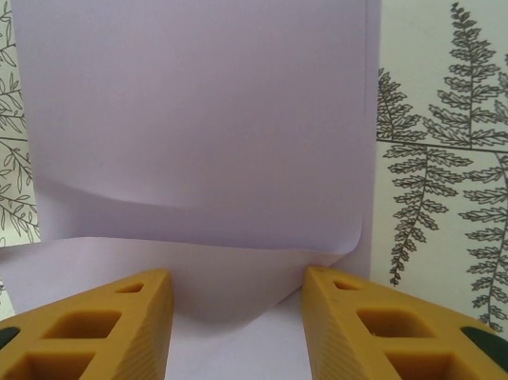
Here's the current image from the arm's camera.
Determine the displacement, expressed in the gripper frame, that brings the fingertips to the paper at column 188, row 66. left 1.3 cm; up 4.9 cm; forward 2.6 cm
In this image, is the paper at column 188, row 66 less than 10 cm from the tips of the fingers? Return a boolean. true
